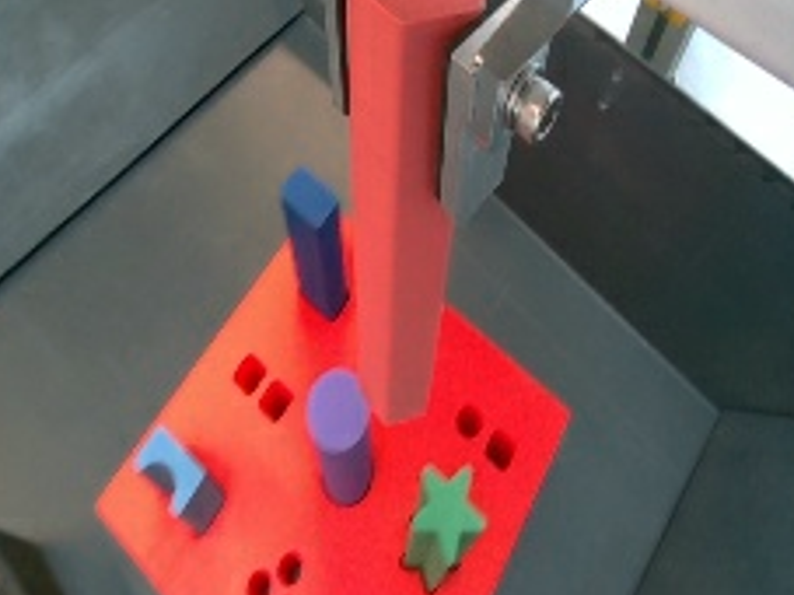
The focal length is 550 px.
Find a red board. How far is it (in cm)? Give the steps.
Pixel: (285, 582)
Edge pixels: (159, 416), (502, 566)
Apparent size = √((502 − 159)² + (566 − 416)²) = 374 px
Real size ≈ 24.0 cm
Distance = focal length × real size ÷ apparent size = 550 × 24.0 ÷ 374 = 35.3 cm
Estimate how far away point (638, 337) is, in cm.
45.6
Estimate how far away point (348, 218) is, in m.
0.46
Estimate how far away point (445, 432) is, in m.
0.37
